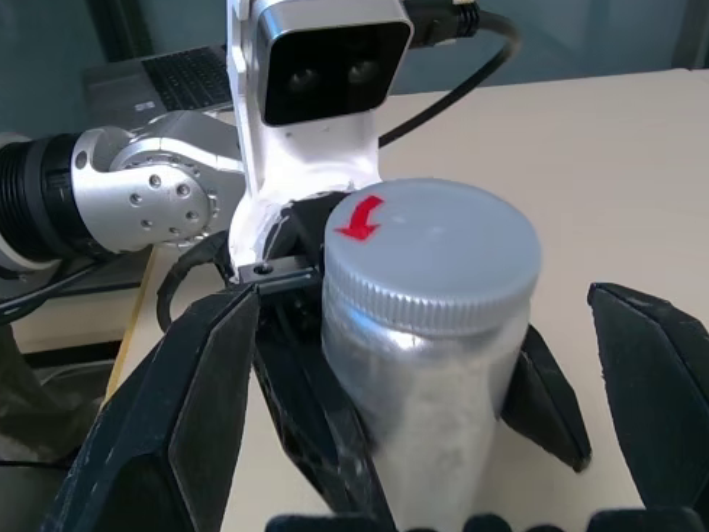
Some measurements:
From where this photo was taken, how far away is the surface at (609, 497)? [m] 0.258 metres
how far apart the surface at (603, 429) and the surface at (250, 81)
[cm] 24.1 centimetres
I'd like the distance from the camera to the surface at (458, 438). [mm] 152 millimetres
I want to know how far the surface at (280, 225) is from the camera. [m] 0.202 metres
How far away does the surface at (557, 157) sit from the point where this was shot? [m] 0.554 metres
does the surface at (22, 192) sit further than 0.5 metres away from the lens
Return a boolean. false
